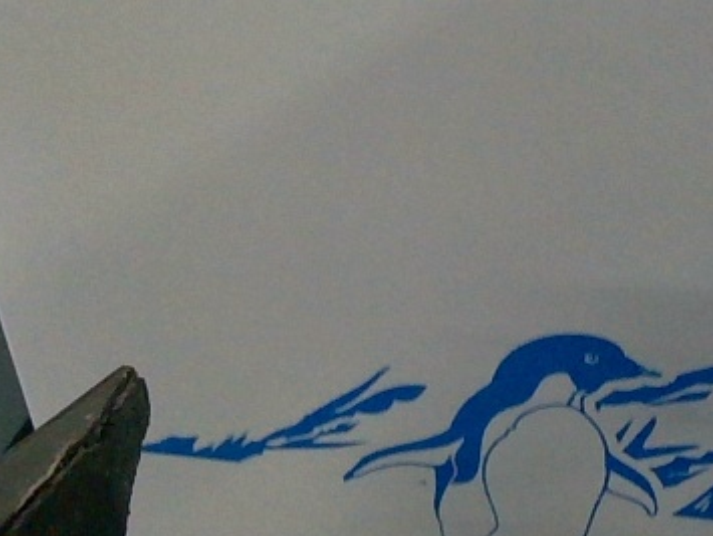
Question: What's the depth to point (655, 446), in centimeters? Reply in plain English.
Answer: Point (655, 446) appears at a camera distance of 25.0 cm.

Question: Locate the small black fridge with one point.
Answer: I don't see a small black fridge.

